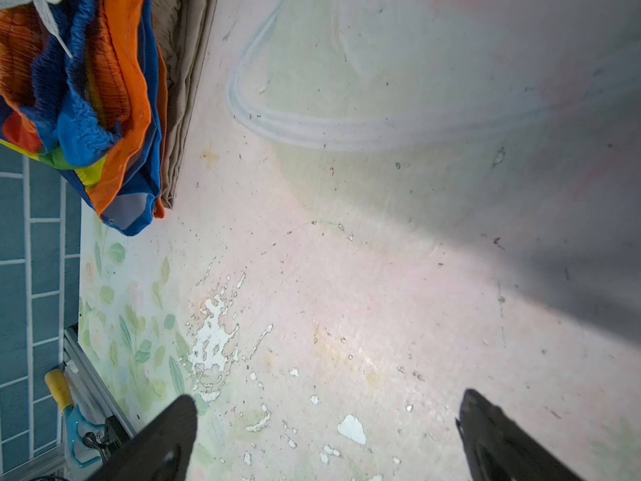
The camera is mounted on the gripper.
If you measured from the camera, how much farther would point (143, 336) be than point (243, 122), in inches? 4.6 inches.
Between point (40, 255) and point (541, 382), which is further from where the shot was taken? Point (40, 255).
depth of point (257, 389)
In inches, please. 8.9 inches.
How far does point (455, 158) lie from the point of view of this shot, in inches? 5.4 inches.
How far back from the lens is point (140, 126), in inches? 7.7 inches.
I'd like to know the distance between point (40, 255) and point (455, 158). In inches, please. 23.3 inches.
